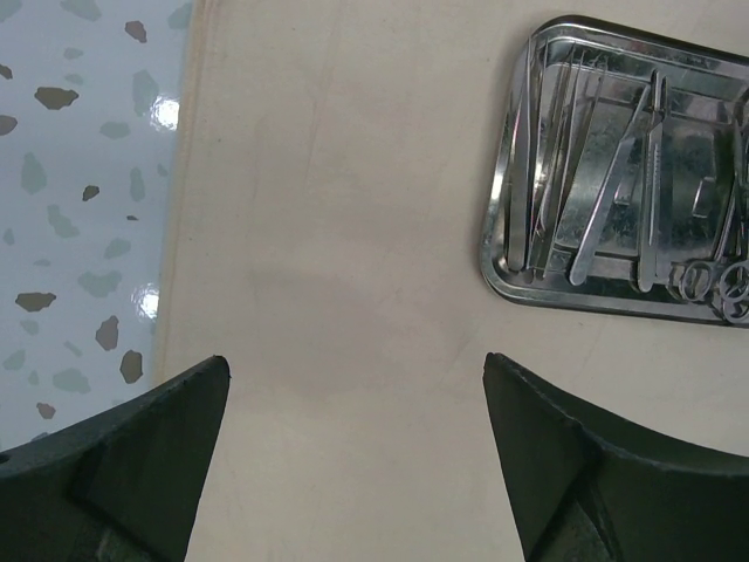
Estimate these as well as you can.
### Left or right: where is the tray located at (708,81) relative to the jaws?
Right

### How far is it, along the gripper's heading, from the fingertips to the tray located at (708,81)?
Around 19.7 cm

